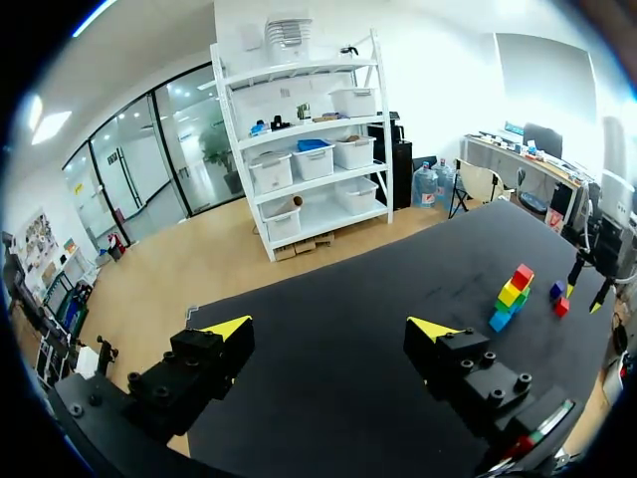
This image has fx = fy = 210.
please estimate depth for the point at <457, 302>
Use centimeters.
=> around 34.9 centimeters
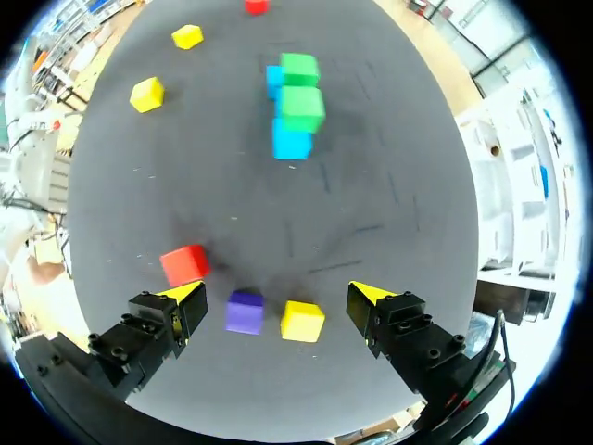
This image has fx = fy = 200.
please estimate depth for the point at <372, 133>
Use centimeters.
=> around 19.9 centimeters
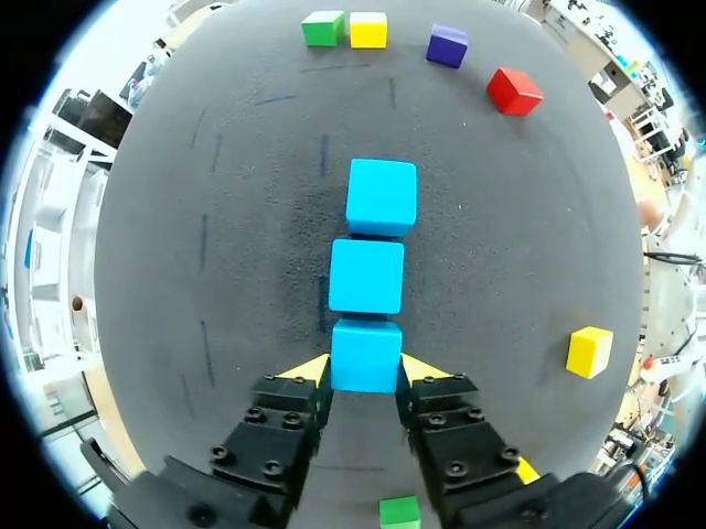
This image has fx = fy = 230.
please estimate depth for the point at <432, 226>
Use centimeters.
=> around 12.6 centimeters
